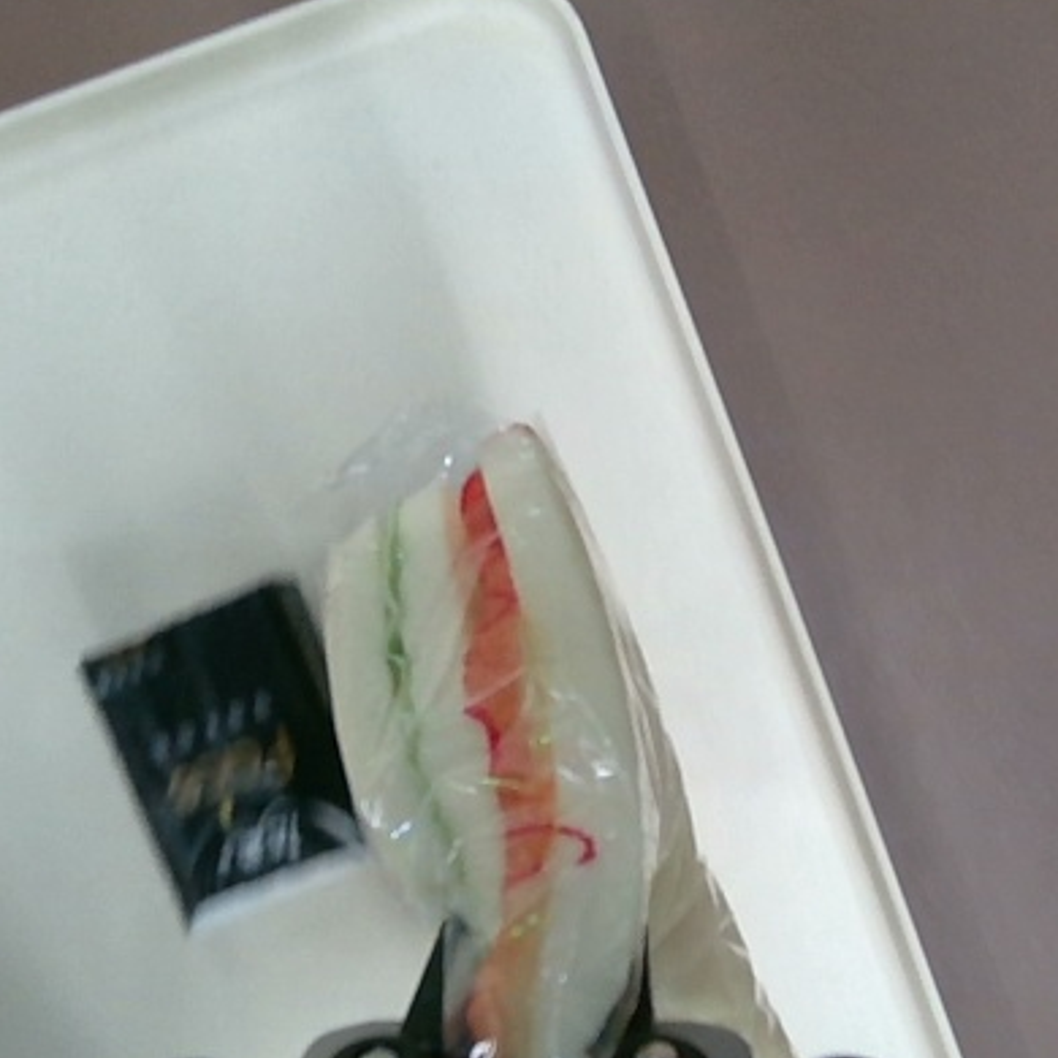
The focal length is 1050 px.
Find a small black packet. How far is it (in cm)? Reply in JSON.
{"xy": [229, 747], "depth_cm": 25.6}
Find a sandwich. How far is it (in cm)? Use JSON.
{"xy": [492, 693], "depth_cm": 13.8}
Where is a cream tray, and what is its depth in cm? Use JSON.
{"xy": [63, 367], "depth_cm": 28.8}
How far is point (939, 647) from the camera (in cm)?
28.5
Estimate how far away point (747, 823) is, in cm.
28.1
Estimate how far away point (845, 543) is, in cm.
28.6
